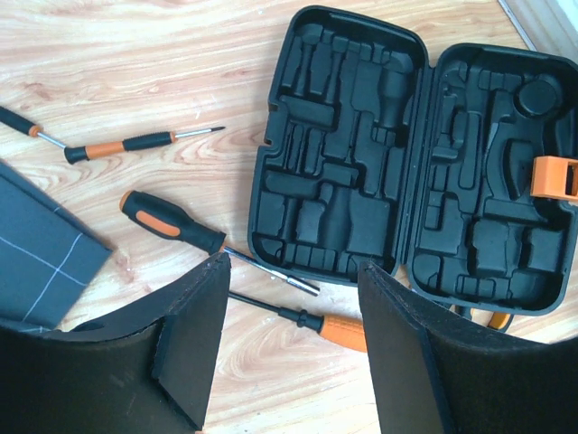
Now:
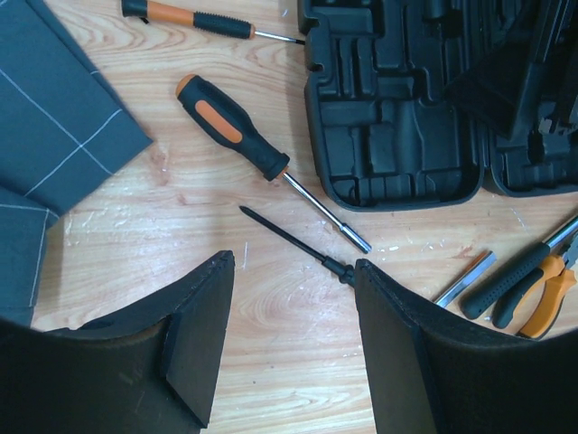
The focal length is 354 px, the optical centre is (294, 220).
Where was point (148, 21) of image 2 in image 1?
[89, 159]
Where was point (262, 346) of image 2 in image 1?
[245, 397]
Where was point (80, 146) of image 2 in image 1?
[57, 270]
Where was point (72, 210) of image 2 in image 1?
[63, 320]
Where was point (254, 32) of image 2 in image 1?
[174, 136]
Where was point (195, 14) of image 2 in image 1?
[124, 142]
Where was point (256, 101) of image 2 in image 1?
[191, 193]
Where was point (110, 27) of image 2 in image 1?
[62, 170]
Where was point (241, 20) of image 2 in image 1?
[162, 132]
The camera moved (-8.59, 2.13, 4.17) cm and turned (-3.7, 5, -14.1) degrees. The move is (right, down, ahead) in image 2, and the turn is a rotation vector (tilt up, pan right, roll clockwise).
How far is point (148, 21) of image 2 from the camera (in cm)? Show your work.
Same point in image 1: (89, 159)
Lens distortion: small
With the camera's turn undone = (89, 159) rotated by (3.7, -5, 14.1) degrees = (67, 75)
Parallax in x = 67 − 148 = -81 px
Pixels from centre = 67 − 294 = -227 px
Depth = (focal length × move right − pixels from centre × move ahead) / parallax = (354 × (-8.59) − (-227) × 4.17) / (-81) = (-3040.86 − (-946.59)) / (-81) = -2094.27 / (-81) = 25.9 cm
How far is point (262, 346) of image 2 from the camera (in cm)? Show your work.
Same point in image 1: (245, 397)
Lens distortion: small
With the camera's turn undone = (245, 397) rotated by (3.7, -5, 14.1) degrees = (176, 352)
Parallax in x = 176 − 262 = -86 px
Pixels from centre = 176 − 294 = -118 px
Depth = (focal length × move right − pixels from centre × move ahead) / parallax = (354 × (-8.59) − (-118) × 4.17) / (-86) = (-3040.86 − (-492.06)) / (-86) = -2548.8 / (-86) = 29.6 cm
